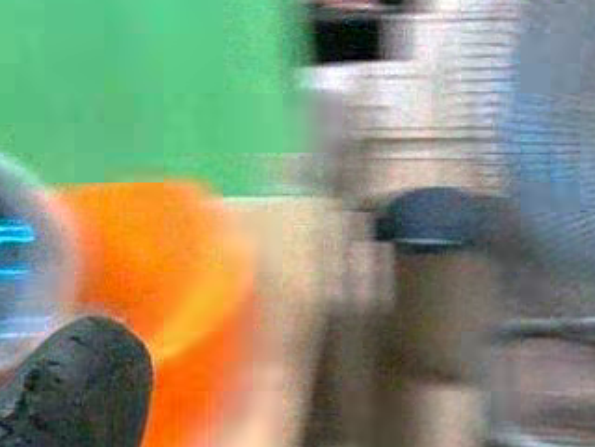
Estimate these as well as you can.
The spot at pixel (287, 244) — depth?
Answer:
447 mm.
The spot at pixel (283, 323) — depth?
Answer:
369 mm.
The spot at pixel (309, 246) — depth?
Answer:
443 mm.
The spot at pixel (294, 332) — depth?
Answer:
362 mm.
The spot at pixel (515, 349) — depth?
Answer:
792 mm.
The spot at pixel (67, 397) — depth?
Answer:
76 mm.
